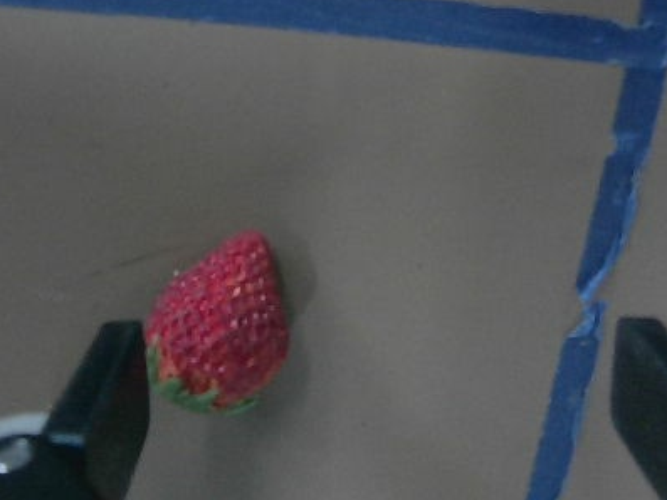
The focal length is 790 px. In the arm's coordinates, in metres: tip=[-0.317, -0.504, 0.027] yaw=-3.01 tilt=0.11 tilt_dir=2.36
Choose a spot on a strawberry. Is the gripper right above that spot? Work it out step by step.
Strawberry: pixel (215, 333)
Spot straight below the gripper: (364, 278)
Offset right in the image ~ -0.034 m
Offset up in the image ~ -0.003 m
Image right, in the arm's axes = (cos(yaw), sin(yaw)) = (cos(-3.01), sin(-3.01)) = (-0.991, -0.131)
Image up, in the arm's axes = (-sin(yaw), cos(yaw)) = (0.131, -0.991)
Move = offset right * image right + offset up * image up = -0.034 * (-0.991, -0.131) + (-0.003) * (0.131, -0.991) = (0.033, 0.007) m
Goal = tip + move = (-0.317, -0.504) + (0.033, 0.007) = (-0.284, -0.497) m
Distance to move = sqrt(0.033**2 + 0.007**2) = 0.034 m
Lined up (within 0.02 m)? 0.034 >= 0.02, so no
